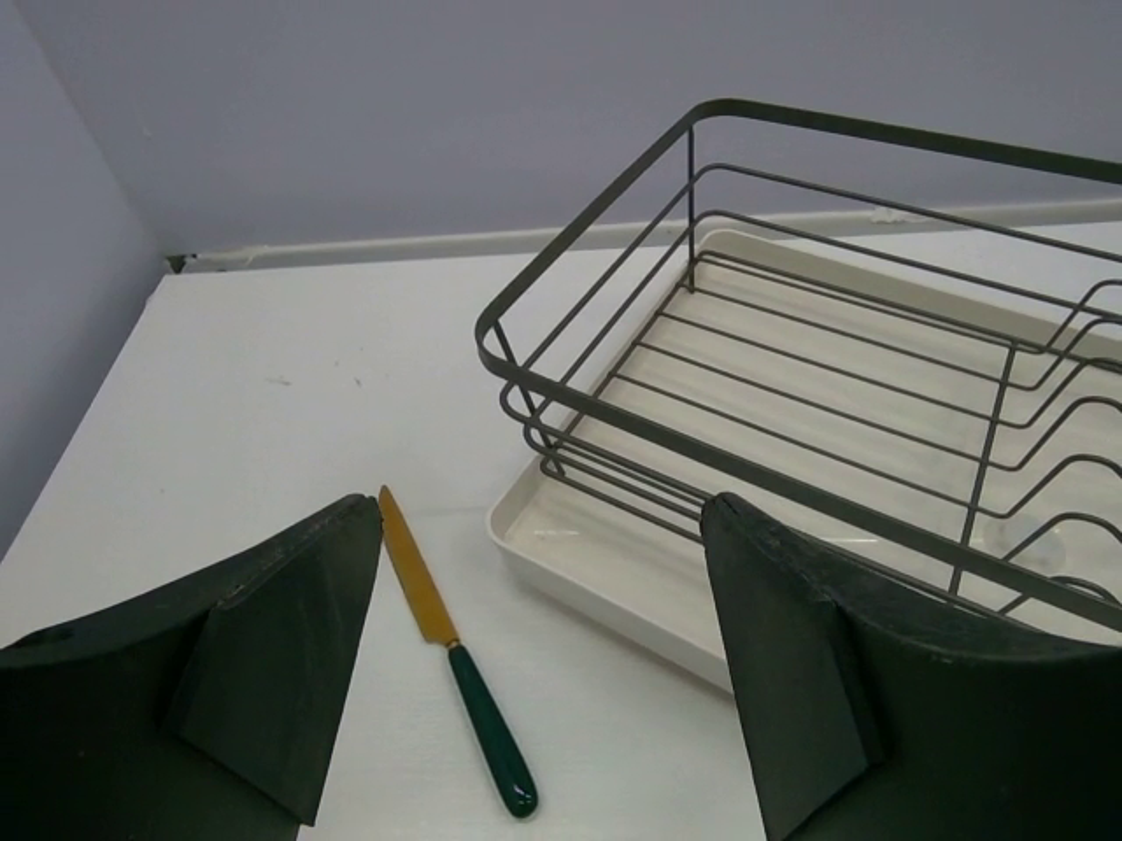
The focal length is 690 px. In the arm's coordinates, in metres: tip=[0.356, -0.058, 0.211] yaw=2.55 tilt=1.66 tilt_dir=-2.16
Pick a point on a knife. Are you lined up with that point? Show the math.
Knife: pixel (500, 752)
Spot straight below the gripper: (576, 789)
Offset right in the image: about -0.032 m
Offset up in the image: about 0.013 m
Image right, in the arm's axes = (cos(yaw), sin(yaw)) = (cos(2.55), sin(2.55)) = (-0.830, 0.558)
Image up, in the arm's axes = (-sin(yaw), cos(yaw)) = (-0.558, -0.830)
Move = offset right * image right + offset up * image up = -0.032 * (-0.830, 0.558) + 0.013 * (-0.558, -0.830) = (0.019, -0.029) m
New position = tip + move = (0.356, -0.058) + (0.019, -0.029) = (0.375, -0.087) m
Distance to move = sqrt(0.019^2 + (-0.029)^2) = 0.035 m
Lined up (within 0.02 m)? 0.035 >= 0.02, so no
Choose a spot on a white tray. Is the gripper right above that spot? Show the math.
White tray: pixel (617, 568)
Spot straight below the gripper: (576, 789)
Offset right in the image: about 0.022 m
Offset up in the image: about 0.092 m
Image right, in the arm's axes = (cos(yaw), sin(yaw)) = (cos(2.55), sin(2.55)) = (-0.830, 0.558)
Image up, in the arm's axes = (-sin(yaw), cos(yaw)) = (-0.558, -0.830)
Move = offset right * image right + offset up * image up = 0.022 * (-0.830, 0.558) + 0.092 * (-0.558, -0.830) = (-0.070, -0.064) m
New position = tip + move = (0.356, -0.058) + (-0.070, -0.064) = (0.286, -0.122) m
Distance to move = sqrt((-0.070)^2 + (-0.064)^2) = 0.095 m
Lined up (within 0.02 m)? 0.095 >= 0.02, so no
